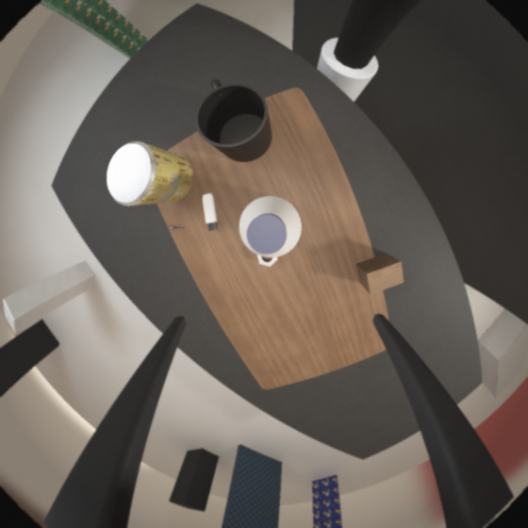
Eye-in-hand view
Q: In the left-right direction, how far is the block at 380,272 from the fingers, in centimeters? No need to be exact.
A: right by 15 centimeters
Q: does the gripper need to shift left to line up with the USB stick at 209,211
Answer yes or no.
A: yes
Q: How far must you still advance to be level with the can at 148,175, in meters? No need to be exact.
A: 0.13 meters
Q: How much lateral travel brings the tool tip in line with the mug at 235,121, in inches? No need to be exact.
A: left by 2 inches
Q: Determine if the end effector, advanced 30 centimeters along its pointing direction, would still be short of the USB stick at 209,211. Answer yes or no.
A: no
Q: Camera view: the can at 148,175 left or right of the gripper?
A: left
